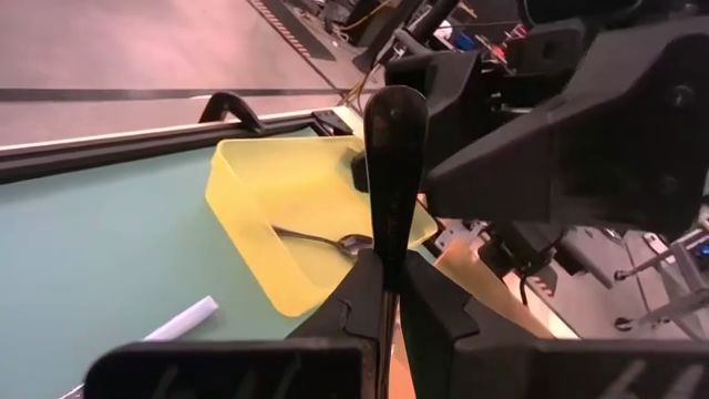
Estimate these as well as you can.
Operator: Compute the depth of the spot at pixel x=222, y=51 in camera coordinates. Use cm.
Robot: 244.3 cm
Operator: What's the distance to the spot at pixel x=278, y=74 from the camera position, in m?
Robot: 2.682 m
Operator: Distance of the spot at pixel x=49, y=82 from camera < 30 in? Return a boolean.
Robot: false
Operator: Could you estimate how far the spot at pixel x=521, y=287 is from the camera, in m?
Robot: 0.526 m
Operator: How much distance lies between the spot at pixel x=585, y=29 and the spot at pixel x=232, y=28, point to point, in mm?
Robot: 3101 mm
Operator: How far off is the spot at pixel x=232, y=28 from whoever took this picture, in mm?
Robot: 2756 mm
